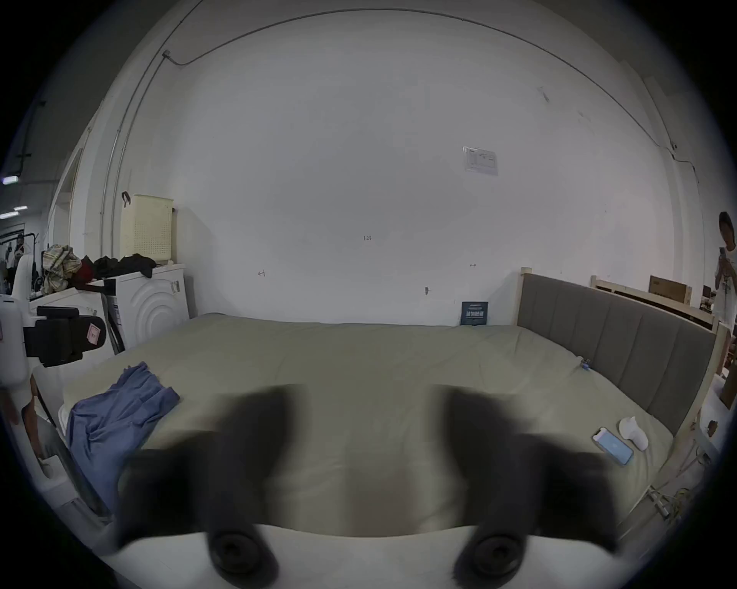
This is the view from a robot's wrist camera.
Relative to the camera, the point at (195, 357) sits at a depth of 65.2 cm.
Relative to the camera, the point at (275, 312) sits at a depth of 126.2 cm.
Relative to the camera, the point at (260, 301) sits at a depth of 125.5 cm.
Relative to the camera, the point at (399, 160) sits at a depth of 106.1 cm.
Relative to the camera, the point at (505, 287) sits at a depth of 116.5 cm.
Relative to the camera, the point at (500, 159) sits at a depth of 100.9 cm.
